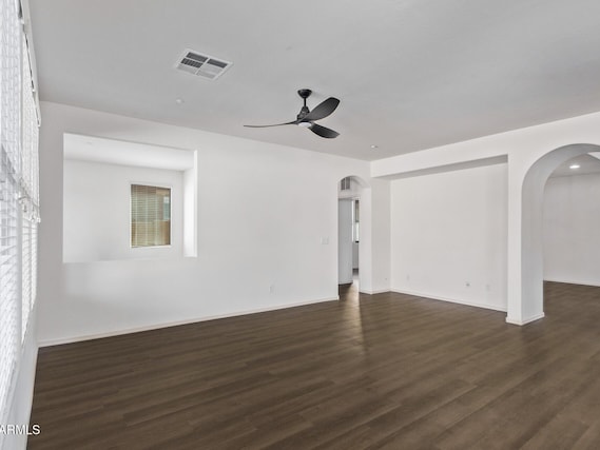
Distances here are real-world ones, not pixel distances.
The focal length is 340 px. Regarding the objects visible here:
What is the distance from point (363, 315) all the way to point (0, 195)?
491 cm

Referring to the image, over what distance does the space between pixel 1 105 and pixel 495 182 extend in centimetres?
635

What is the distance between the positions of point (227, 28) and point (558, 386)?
13.4 ft

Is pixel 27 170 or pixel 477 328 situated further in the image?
pixel 477 328

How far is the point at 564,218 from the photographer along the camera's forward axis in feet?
28.0

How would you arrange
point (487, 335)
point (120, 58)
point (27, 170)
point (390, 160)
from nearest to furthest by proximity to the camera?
point (27, 170) → point (120, 58) → point (487, 335) → point (390, 160)

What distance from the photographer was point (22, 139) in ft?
6.79

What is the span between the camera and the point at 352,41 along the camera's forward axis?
268 centimetres

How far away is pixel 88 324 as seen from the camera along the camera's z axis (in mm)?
4248

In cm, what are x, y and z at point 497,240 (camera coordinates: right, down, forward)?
(336, 27, 580)

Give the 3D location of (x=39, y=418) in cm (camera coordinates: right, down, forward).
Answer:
(-191, 143, 253)

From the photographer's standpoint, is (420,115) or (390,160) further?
(390,160)

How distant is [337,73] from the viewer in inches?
126

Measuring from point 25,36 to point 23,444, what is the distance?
8.51 feet

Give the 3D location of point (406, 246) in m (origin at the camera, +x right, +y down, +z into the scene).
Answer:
(2.27, 0.45, 7.25)

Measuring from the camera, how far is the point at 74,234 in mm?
7042

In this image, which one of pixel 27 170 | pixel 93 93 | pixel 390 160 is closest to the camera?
pixel 27 170

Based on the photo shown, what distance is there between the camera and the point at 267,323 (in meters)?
5.00

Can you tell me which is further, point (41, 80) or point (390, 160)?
point (390, 160)

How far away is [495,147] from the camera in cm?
516

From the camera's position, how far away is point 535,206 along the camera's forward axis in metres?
5.19

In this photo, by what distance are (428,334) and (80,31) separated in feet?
15.7

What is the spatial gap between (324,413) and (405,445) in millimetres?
618
